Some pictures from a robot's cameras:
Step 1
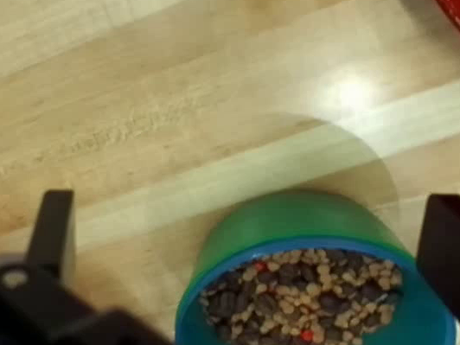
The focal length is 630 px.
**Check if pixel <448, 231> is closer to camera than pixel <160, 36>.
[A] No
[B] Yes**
B

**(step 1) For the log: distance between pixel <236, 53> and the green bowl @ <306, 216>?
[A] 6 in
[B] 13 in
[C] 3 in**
C

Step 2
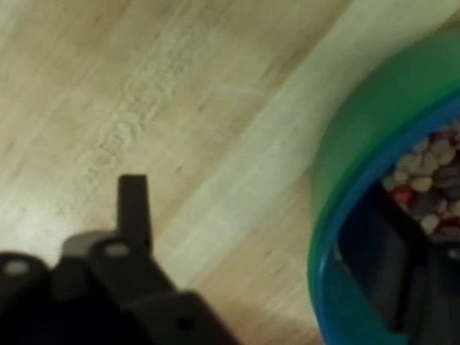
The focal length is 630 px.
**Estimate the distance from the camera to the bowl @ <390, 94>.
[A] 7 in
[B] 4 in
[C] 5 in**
A

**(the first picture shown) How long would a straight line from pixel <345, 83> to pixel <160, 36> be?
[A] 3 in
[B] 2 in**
A

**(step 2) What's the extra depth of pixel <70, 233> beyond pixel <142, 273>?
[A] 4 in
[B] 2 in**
A

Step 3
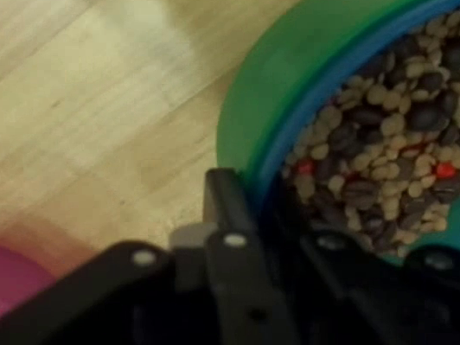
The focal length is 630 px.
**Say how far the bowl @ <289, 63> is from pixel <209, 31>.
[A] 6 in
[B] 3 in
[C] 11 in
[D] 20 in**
B

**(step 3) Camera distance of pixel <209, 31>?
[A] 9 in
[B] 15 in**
A

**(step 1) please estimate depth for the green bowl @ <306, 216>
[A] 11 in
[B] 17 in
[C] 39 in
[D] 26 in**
A

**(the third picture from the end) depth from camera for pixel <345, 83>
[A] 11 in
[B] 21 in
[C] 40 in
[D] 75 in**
A

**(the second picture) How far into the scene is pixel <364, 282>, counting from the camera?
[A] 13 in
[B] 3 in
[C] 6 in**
C

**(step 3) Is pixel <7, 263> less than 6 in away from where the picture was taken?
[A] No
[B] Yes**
A

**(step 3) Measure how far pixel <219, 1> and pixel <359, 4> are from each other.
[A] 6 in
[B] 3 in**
B

